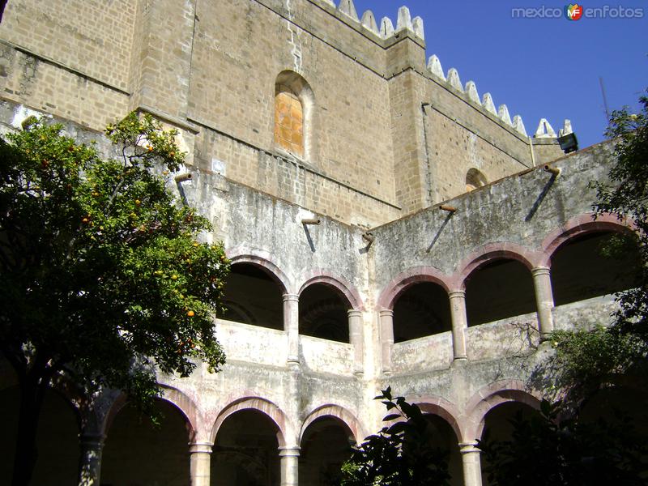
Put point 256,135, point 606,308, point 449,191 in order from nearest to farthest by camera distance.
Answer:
point 606,308 → point 256,135 → point 449,191

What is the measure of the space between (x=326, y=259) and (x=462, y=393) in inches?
140

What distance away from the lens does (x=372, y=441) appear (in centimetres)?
315

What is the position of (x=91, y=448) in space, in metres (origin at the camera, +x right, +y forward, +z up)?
(-3.14, 9.37, -2.77)

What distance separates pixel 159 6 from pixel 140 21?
1.74 ft

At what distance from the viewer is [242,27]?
16.7 m

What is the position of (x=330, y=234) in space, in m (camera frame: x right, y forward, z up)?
(0.12, 13.69, 0.17)

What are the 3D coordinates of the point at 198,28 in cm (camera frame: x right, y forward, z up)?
(-283, 1571, 484)

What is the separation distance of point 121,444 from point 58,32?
26.5 feet

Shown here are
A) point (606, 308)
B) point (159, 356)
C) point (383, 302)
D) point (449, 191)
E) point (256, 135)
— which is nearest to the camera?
point (159, 356)

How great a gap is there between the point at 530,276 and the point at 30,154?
11334mm

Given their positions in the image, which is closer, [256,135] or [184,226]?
[184,226]

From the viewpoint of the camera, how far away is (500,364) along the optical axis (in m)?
11.7

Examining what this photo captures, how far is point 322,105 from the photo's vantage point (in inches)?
714

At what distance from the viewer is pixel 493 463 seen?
3.34 metres

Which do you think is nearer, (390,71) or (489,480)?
(489,480)

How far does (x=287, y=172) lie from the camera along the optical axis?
54.6 ft

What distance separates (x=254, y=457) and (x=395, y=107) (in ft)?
35.4

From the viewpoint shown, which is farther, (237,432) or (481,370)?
(237,432)

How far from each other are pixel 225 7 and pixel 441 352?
952 cm

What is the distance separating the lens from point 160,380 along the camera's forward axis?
1034cm

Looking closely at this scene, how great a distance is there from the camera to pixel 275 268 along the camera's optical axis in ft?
40.8

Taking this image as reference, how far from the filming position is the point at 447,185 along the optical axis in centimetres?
2028
